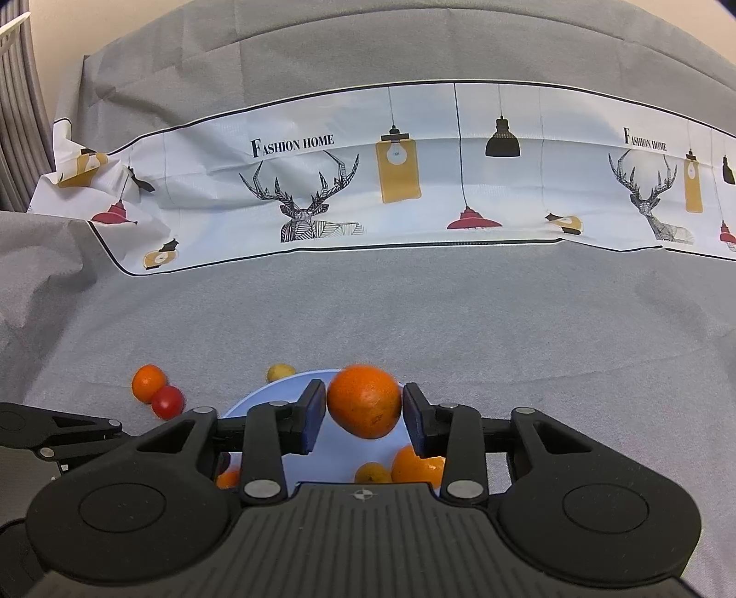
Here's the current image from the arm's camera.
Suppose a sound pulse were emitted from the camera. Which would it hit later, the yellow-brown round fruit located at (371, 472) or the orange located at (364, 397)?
the yellow-brown round fruit
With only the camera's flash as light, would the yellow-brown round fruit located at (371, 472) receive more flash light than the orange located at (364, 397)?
no
